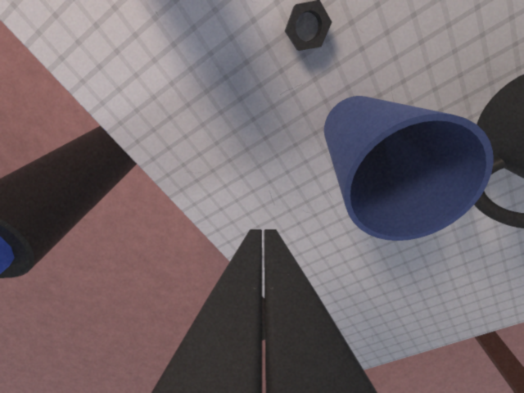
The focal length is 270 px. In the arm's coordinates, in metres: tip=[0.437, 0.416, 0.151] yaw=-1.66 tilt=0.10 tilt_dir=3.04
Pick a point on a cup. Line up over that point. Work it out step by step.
Cup: pixel (405, 166)
Going straight down, the gripper lands at: (262, 148)
Error right in the picture ~ 0.097 m
Error up in the picture ~ 0.005 m, after correcting for the viewing angle (in raw pixels, the point is below the landing spot)
Picture right, in the arm's axes = (cos(yaw), sin(yaw)) = (cos(-1.66), sin(-1.66)) = (-0.089, -0.996)
Picture up, in the arm's axes = (-sin(yaw), cos(yaw)) = (0.996, -0.089)
Move = error right * picture right + error up * picture up = 0.097 * (-0.089, -0.996) + 0.005 * (0.996, -0.089) = (-0.004, -0.097) m
New position = tip + move = (0.437, 0.416) + (-0.004, -0.097) = (0.433, 0.319) m
Length of the move = sqrt((-0.004)**2 + (-0.097)**2) = 0.097 m
Lined up to begin with (within 0.02 m)? 0.097 >= 0.02, so no
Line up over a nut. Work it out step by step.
Nut: pixel (321, 21)
Going straight down, the gripper lands at: (262, 148)
Error right in the picture ~ 0.038 m
Error up in the picture ~ 0.089 m
Picture right, in the arm's axes = (cos(yaw), sin(yaw)) = (cos(-1.66), sin(-1.66)) = (-0.089, -0.996)
Picture up, in the arm's axes = (-sin(yaw), cos(yaw)) = (0.996, -0.089)
Move = error right * picture right + error up * picture up = 0.038 * (-0.089, -0.996) + 0.089 * (0.996, -0.089) = (0.085, -0.046) m
New position = tip + move = (0.437, 0.416) + (0.085, -0.046) = (0.522, 0.370) m
Length of the move = sqrt(0.085**2 + (-0.046)**2) = 0.097 m
Lined up to begin with (within 0.02 m)? 0.097 >= 0.02, so no
